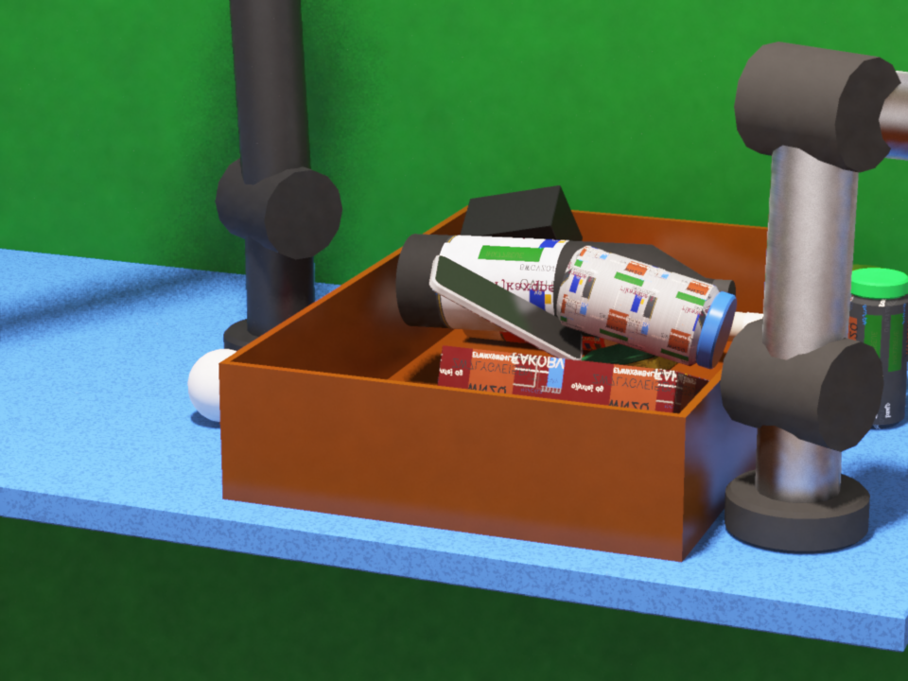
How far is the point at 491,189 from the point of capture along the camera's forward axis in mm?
2642

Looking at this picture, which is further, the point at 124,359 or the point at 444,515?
the point at 124,359

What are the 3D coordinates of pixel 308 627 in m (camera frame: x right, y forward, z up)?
(-0.167, 2.877, -0.330)

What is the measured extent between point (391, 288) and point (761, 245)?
1.260 feet

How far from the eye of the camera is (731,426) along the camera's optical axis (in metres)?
2.069

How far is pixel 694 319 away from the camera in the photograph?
2.153 metres

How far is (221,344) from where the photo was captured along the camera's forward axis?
2.525m

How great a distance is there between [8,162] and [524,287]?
2.696ft

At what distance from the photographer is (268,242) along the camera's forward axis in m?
2.374

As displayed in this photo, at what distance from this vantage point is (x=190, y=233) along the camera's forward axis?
9.163 feet

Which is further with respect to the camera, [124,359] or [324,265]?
[324,265]

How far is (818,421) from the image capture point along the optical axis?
193.7 cm

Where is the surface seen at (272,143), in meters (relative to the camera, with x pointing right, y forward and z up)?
(-0.171, 2.365, 0.187)

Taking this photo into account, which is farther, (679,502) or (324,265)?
(324,265)

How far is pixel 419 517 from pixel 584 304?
0.878ft

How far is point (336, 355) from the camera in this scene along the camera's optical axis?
2279mm

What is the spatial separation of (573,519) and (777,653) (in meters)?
0.748
